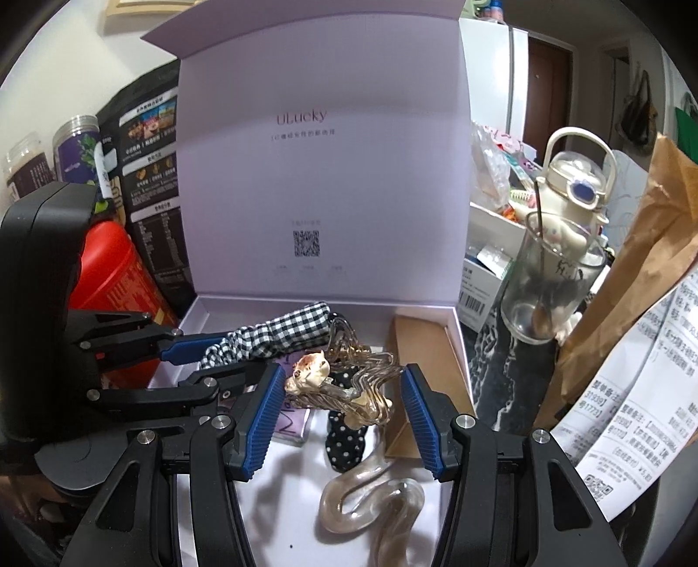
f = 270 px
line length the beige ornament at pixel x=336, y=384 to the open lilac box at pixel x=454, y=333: 109 millimeters.
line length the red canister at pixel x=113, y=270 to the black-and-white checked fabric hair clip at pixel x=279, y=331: 136 millimeters.
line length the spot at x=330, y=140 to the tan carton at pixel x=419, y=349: 148 millimeters.
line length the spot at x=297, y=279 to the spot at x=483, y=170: 224 millimeters.
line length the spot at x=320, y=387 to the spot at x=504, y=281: 186 millimeters.
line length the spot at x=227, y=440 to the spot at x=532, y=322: 272 millimeters.
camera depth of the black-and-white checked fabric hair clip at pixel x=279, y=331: 149 millimeters.
